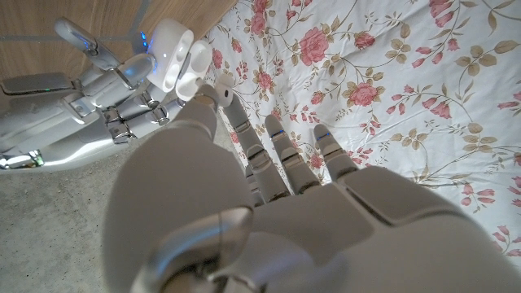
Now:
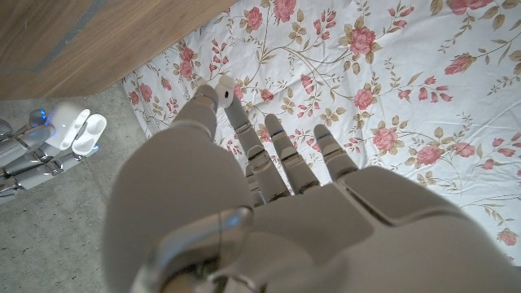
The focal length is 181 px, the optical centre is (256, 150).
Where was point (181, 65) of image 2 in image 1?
[252, 20]
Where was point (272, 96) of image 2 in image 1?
[372, 40]
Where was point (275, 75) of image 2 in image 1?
[382, 6]
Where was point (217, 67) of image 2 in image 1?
[297, 12]
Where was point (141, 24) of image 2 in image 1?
out of view
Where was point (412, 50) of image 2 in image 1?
out of view
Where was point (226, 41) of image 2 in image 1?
out of view
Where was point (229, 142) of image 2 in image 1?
[305, 107]
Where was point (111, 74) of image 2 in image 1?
hidden
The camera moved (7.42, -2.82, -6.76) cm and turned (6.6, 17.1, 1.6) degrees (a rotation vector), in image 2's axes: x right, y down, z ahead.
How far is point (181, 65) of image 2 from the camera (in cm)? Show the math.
Same point in image 1: (252, 20)
Lens distortion: small, but non-square pixels can throw off triangulation
Estimated depth ≈ 64.6 cm
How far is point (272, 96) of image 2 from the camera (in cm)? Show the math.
Same point in image 1: (372, 40)
Lens distortion: small, but non-square pixels can throw off triangulation
Estimated depth ≈ 57.1 cm
